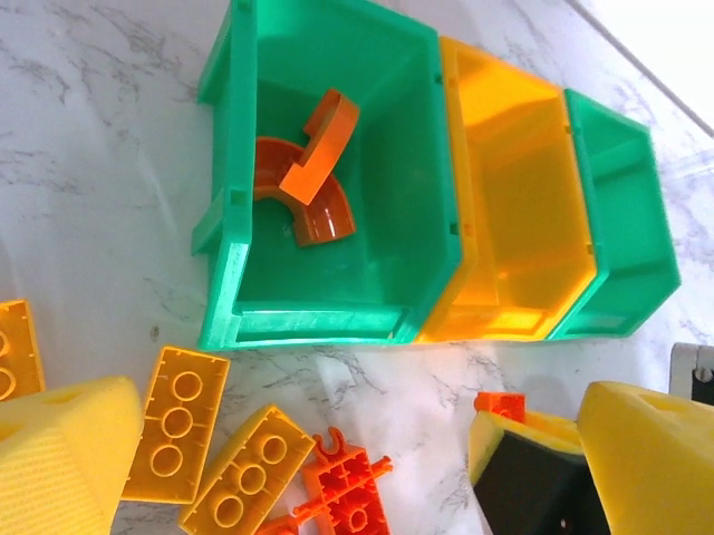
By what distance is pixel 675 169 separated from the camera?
1.913 feet

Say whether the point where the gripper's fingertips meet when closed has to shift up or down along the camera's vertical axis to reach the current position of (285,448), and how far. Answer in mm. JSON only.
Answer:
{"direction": "down", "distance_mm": 60}

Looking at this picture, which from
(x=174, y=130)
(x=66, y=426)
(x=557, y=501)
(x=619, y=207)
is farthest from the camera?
(x=619, y=207)

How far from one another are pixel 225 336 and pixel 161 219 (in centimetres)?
7.8

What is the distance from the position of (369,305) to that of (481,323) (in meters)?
0.087

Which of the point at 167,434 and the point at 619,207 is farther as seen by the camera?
the point at 619,207

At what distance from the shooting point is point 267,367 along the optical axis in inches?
9.47

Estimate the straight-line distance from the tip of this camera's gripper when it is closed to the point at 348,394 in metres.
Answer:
0.174

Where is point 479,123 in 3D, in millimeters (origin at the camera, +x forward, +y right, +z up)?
(339, 96, 111)

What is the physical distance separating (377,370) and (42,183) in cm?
20.6

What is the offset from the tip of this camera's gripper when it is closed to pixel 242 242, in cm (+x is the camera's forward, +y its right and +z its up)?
(7.4, -4.4, 3.9)

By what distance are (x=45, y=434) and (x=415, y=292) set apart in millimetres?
192

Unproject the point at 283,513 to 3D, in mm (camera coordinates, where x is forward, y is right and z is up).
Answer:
(228, -38, -130)

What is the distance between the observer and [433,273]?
229 millimetres

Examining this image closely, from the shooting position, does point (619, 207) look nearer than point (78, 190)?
No

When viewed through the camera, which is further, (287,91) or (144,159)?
(287,91)

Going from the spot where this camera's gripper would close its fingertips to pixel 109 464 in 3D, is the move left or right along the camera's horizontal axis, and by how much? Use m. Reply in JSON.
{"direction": "left", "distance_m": 0.048}

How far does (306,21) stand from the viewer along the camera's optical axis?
229mm

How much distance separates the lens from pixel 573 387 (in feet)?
1.230

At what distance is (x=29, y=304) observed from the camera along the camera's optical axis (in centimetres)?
19.1

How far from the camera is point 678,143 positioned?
60.7 centimetres

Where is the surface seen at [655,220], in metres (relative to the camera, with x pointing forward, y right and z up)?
(0.360, 0.250, 0.038)

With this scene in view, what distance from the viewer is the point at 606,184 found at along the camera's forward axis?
39.6 cm

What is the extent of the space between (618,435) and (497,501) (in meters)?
0.135

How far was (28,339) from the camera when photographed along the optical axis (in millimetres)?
179

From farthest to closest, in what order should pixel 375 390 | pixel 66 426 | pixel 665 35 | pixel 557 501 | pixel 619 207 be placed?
pixel 665 35 > pixel 619 207 > pixel 375 390 > pixel 557 501 > pixel 66 426

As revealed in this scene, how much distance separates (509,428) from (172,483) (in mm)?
156
